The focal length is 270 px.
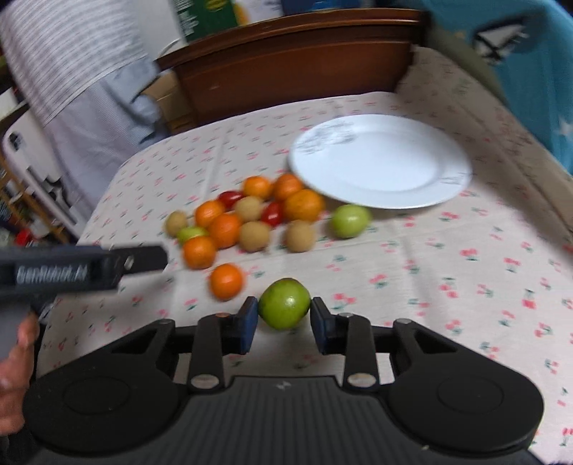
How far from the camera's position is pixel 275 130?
15.08 inches

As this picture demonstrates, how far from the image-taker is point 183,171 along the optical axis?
37.0cm

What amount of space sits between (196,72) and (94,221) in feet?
1.048

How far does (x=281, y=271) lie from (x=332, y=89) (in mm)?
370

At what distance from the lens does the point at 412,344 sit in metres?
0.071

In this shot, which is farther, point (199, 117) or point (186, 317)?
point (199, 117)

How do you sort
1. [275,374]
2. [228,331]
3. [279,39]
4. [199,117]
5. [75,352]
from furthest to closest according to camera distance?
[199,117], [279,39], [75,352], [275,374], [228,331]

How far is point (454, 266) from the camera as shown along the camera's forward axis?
0.180m

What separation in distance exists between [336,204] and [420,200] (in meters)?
0.081

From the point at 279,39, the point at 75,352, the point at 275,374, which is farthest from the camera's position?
the point at 279,39

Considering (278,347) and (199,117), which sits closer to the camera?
(278,347)

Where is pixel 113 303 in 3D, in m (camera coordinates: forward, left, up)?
(0.234, 0.179, -0.066)

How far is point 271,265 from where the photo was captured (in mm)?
223

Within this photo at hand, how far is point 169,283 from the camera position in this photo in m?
0.233

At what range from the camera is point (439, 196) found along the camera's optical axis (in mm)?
211

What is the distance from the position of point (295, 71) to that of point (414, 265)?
0.387 metres

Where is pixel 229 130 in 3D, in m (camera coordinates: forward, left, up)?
(0.418, 0.091, 0.186)

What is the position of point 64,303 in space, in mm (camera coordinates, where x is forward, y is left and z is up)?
(249, 279, -81)

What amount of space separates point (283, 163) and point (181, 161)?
18.2 cm

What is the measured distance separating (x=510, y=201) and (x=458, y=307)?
0.491ft

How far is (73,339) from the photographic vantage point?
21.1cm

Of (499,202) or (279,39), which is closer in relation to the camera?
(499,202)

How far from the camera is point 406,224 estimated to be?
0.219 m
